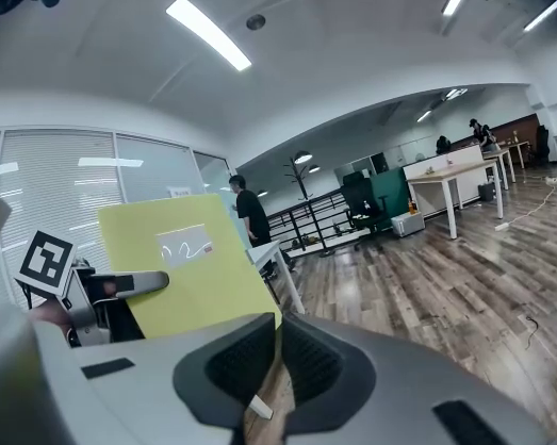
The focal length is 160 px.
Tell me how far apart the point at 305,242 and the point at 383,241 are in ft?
5.136

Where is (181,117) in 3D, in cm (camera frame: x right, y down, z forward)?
(-147.0, -163.5, 204.2)

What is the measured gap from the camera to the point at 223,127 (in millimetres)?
3015

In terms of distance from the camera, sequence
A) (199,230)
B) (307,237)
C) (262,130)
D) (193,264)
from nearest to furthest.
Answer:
(193,264) → (199,230) → (262,130) → (307,237)

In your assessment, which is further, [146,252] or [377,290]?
[377,290]

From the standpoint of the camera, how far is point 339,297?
4.534 ft

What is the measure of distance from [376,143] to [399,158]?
2.146 ft

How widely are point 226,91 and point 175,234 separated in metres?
3.165

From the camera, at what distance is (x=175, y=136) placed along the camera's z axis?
6.109 feet

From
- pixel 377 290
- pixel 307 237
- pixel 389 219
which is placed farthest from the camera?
pixel 307 237

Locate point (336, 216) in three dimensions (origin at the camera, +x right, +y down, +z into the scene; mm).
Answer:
(1160, -127, 3158)

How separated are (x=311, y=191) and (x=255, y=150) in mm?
1797

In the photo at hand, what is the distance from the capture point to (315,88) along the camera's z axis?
2.385 meters

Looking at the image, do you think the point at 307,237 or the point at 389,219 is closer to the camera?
the point at 389,219

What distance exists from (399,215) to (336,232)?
126.9 cm

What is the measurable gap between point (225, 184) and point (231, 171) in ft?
1.267

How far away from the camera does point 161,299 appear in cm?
18.4

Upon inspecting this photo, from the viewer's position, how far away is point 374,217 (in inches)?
81.45

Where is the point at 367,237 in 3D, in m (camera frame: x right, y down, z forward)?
(1.495, 0.242, 2.487)

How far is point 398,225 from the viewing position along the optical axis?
1956 mm

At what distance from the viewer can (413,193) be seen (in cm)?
207.5

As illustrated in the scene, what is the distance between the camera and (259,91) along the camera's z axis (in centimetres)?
258.4

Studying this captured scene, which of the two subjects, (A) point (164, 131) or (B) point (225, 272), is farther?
(A) point (164, 131)
